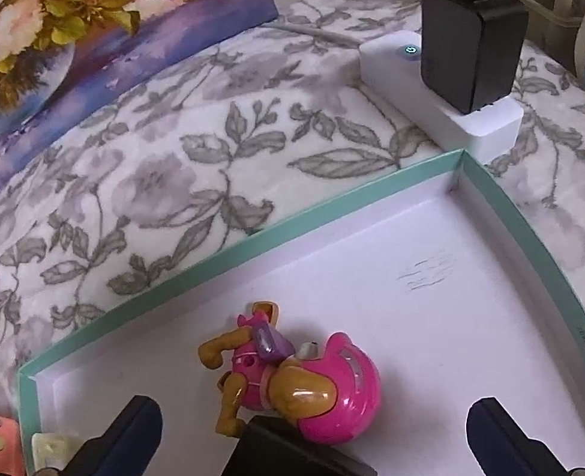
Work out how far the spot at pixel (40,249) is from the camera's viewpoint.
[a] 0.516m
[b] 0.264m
[b]
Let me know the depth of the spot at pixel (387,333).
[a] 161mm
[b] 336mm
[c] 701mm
[a]
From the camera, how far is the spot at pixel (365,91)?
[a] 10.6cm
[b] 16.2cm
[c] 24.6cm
[c]
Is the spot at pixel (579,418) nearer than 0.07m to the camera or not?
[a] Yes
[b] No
[b]
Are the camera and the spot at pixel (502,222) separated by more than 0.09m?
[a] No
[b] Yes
[b]
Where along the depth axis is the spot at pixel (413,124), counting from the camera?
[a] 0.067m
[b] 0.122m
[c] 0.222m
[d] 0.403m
[c]
